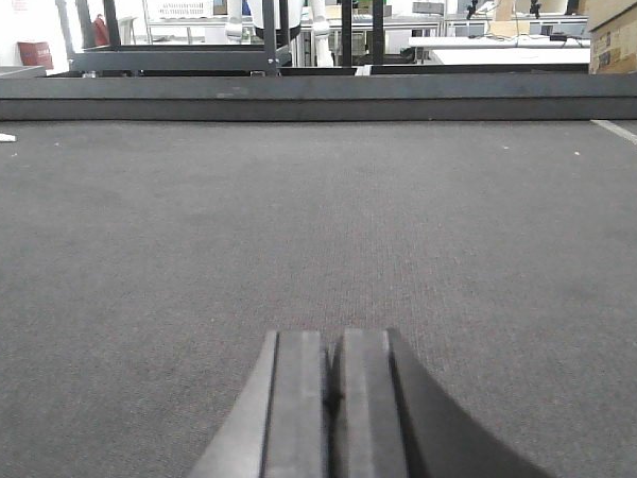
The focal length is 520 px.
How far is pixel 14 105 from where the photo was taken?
0.979 m

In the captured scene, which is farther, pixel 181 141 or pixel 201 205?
pixel 181 141

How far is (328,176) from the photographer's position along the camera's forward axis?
0.669 metres

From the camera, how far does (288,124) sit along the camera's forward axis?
0.931 metres

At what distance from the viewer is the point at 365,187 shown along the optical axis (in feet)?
2.076

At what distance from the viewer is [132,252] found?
1.605 feet

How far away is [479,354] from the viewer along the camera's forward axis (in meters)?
0.341

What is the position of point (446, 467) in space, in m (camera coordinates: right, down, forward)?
(0.017, 0.030, 0.070)

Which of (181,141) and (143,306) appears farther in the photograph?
(181,141)

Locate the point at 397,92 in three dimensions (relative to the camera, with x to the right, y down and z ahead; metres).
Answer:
(0.136, -0.252, 0.899)

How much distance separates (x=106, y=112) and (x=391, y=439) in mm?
1008

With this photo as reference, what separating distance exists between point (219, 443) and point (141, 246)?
444mm

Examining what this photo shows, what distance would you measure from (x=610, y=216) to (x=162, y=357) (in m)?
0.448

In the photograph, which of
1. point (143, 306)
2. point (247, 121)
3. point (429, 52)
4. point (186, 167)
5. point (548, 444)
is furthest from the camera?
point (429, 52)

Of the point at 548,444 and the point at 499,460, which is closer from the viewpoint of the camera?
the point at 499,460

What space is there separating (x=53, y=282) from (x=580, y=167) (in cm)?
61.2

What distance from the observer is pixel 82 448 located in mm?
281

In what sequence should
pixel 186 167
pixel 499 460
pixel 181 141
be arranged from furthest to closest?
pixel 181 141, pixel 186 167, pixel 499 460

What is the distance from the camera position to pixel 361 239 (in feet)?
1.638

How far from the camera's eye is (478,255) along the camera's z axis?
18.22 inches

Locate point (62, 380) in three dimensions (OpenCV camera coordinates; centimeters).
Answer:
(-15.7, 8.7, 33.0)

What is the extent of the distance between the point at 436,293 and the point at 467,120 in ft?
1.927

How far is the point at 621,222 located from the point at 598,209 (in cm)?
3.5
